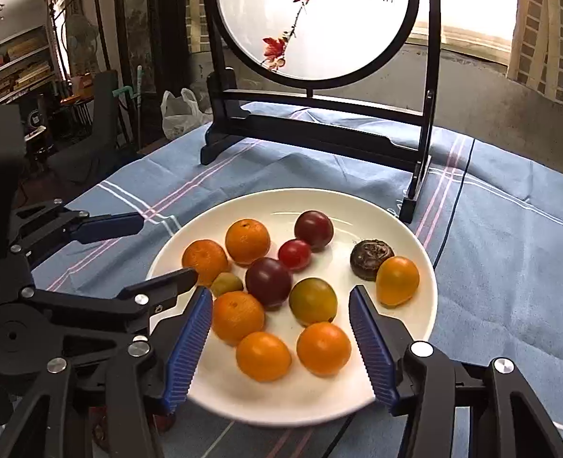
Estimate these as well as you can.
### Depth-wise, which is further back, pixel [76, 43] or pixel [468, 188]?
I'd go with pixel [76, 43].

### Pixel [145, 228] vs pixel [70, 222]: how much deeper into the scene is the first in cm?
The gap is 19.4cm.

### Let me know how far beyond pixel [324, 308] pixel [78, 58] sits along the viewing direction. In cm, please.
I'd say 160.8cm.

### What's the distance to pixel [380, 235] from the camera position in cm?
Pixel [380, 235] sits about 28.7cm away.

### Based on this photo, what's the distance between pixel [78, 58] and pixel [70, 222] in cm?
About 276.7cm apart.

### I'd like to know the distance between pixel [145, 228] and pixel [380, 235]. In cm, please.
Looks like 28.5cm.

